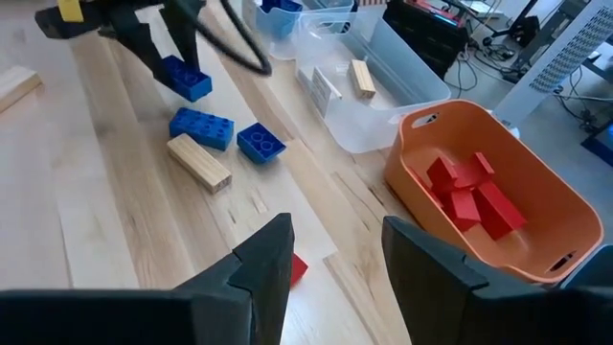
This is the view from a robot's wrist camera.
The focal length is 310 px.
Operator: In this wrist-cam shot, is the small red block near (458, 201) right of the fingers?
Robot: yes
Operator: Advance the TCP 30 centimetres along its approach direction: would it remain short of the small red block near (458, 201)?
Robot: no
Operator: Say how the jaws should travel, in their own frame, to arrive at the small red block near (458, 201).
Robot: right 15.3 centimetres, then down 9.4 centimetres, then forward 21.9 centimetres
